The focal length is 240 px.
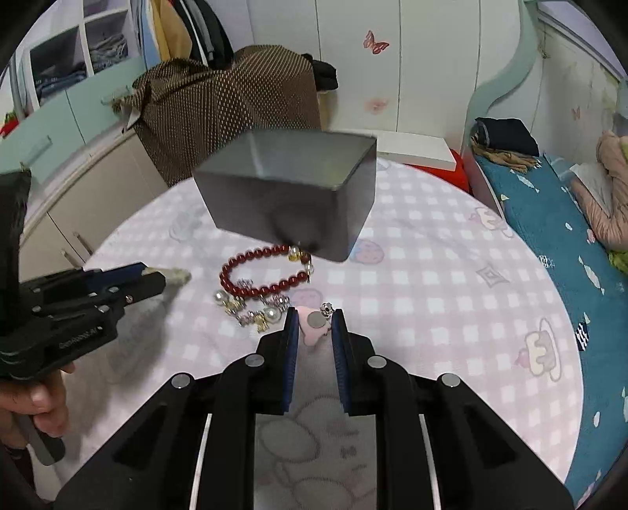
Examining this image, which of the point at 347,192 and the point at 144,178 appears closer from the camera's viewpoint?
the point at 347,192

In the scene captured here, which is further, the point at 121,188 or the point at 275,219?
the point at 121,188

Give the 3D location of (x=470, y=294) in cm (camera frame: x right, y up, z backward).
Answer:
(11.7, -2.9, -15.3)

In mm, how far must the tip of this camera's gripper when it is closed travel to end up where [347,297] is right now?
45

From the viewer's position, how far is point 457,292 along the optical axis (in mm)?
156

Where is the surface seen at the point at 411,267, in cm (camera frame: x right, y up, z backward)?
(7.5, -0.9, -17.7)

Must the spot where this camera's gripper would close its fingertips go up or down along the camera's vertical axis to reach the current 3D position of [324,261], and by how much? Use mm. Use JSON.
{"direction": "up", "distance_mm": 32}

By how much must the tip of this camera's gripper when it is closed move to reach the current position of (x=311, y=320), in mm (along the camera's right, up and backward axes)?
(-2, -2, -10)

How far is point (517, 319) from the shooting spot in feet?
0.428

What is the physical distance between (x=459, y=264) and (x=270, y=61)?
78.5 centimetres

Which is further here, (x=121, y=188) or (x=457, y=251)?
(x=121, y=188)

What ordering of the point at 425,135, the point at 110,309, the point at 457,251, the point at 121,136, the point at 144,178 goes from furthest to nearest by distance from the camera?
the point at 425,135, the point at 144,178, the point at 121,136, the point at 457,251, the point at 110,309

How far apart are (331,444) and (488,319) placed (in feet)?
0.438

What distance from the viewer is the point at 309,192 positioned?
14.7 cm

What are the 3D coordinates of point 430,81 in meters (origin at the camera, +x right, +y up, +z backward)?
(0.569, 0.845, -0.851)

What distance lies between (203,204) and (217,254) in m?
0.096

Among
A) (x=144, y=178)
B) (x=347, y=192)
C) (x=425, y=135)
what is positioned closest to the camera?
(x=347, y=192)

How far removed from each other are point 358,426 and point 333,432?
1.4cm

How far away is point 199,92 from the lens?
49.2 centimetres

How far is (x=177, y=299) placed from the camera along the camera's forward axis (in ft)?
0.592

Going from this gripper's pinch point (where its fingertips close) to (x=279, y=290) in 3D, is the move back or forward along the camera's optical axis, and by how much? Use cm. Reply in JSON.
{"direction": "forward", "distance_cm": 4.3}

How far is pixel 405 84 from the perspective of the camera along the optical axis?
915 mm

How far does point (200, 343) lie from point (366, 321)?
0.118 m

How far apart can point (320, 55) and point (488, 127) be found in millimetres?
863

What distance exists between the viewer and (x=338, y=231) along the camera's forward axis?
0.165 meters

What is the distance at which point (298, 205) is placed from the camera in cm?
15.9

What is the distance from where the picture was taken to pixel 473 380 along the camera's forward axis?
11.2cm
